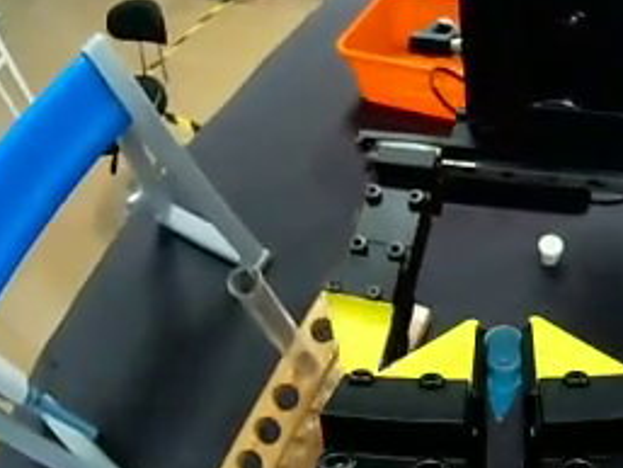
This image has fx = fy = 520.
Looking through the camera, pixel (301,15) is about 222.3 cm away.
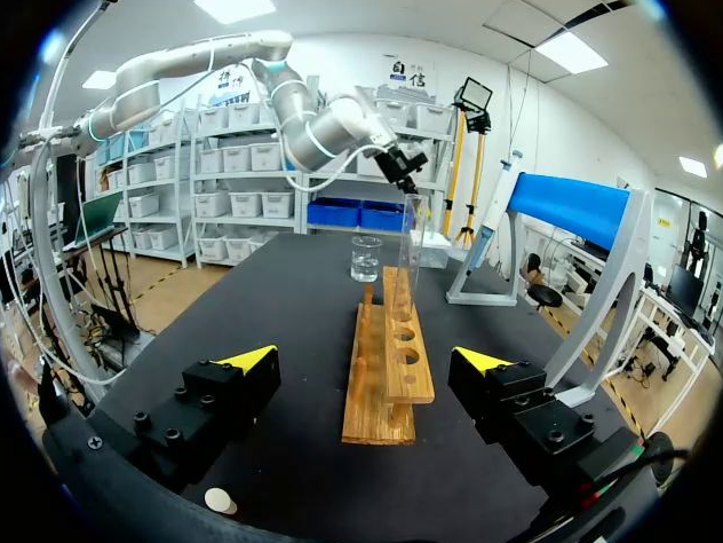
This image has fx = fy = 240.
Looking through the camera, pixel (398,205) is about 226.5 cm away.
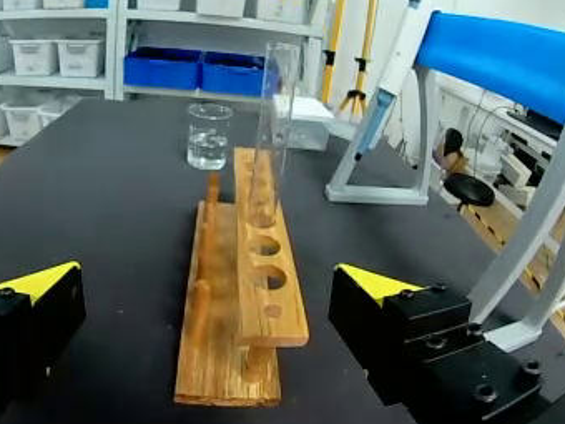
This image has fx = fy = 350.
Looking through the camera, pixel (303,275) is about 34.1 cm away.
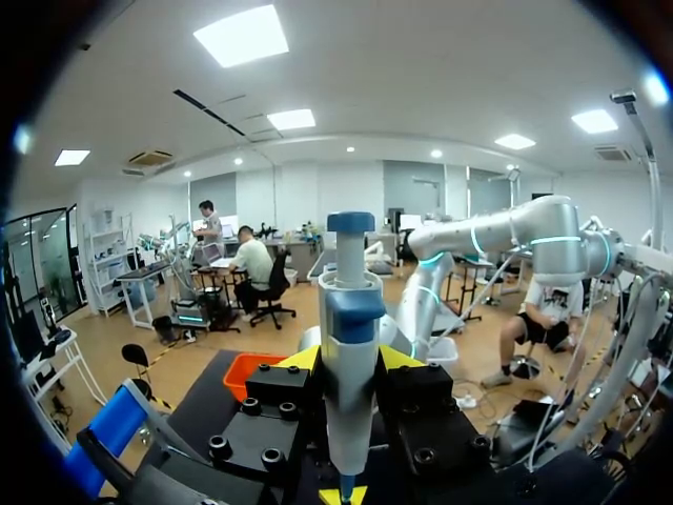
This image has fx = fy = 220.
Looking through the camera, pixel (190,285) is about 246.5 cm away.
